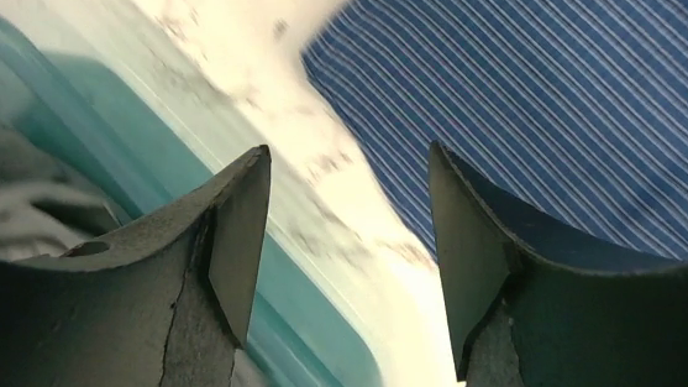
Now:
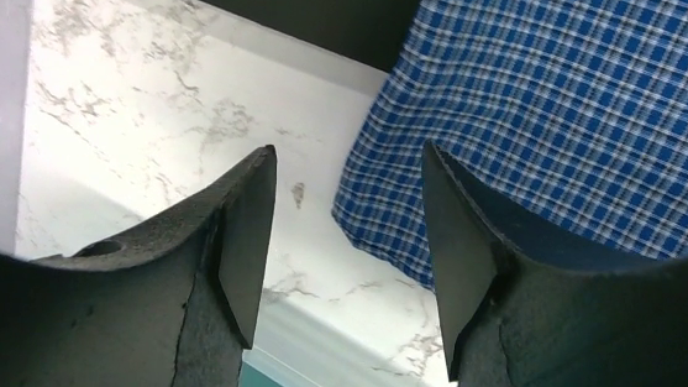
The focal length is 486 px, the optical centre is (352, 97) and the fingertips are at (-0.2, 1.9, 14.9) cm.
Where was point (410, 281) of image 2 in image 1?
[337, 118]
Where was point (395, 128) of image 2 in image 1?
[381, 3]
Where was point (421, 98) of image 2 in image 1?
out of view
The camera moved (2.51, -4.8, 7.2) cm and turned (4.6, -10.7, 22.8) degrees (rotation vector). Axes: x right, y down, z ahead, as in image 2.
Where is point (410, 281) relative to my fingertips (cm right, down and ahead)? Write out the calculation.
Match in image 1: (337, 118)
Lens distortion: small
Without the rotation = (337, 118) rotated by (-4.6, 10.7, -22.8) degrees = (444, 143)
Disparity in y = 143 - 281 = -138 px
Pixels from centre = 143 - 97 = 46 px
Depth = (focal length * move down - pixels from centre * move ahead) / disparity = (486 * (-4.8) - 46 * 7.2) / (-138) = (-2332.8 - 331.2) / (-138) = -2664 / (-138) = 19.3 cm
Right of the camera = (x - centre x) * depth / focal length = (410 - 352) * 19.3 / 486 = 2.3 cm
Down from the camera = (y - centre y) * depth / focal length = (281 - 97) * 19.3 / 486 = 7.3 cm
Offset = (right, down, depth) - fingertips = (2.3, 7.3, 19.3) - (-0.2, 1.9, 14.9) = (2.5, 5.4, 4.4) cm
Is that point where the fingertips would close? no
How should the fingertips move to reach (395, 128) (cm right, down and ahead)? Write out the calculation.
Match in image 1: (381, 3)
Lens distortion: small
Without the rotation = (381, 3) rotated by (-4.6, 10.7, -22.8) degrees = (439, 19)
Disparity in y = 19 - 128 = -109 px
Pixels from centre = 19 - 97 = -78 px
Depth = (focal length * move down - pixels from centre * move ahead) / disparity = (486 * (-4.8) - (-78) * 7.2) / (-109) = (-2332.8 - (-561.6)) / (-109) = -1771.2 / (-109) = 16.2 cm
Right of the camera = (x - centre x) * depth / focal length = (395 - 352) * 16.2 / 486 = 1.4 cm
Down from the camera = (y - centre y) * depth / focal length = (128 - 97) * 16.2 / 486 = 1.0 cm
Offset = (right, down, depth) - fingertips = (1.4, 1.0, 16.2) - (-0.2, 1.9, 14.9) = (1.6, -0.9, 1.3) cm
Is that point where the fingertips would close? maybe
